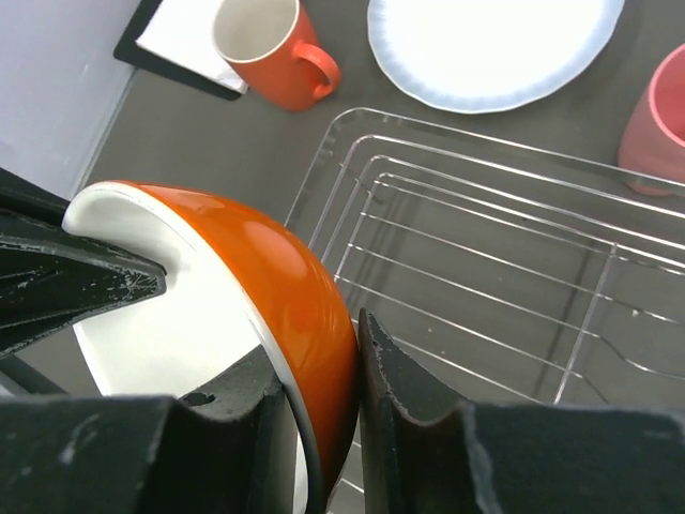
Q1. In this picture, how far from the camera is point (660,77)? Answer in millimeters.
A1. 267 mm

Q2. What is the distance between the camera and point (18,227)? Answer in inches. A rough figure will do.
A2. 5 in

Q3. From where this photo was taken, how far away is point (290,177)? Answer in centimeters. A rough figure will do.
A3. 43 cm

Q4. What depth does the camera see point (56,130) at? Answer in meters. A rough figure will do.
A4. 0.53 m

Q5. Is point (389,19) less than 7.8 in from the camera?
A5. Nope

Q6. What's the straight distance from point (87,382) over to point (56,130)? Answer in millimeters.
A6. 324 mm

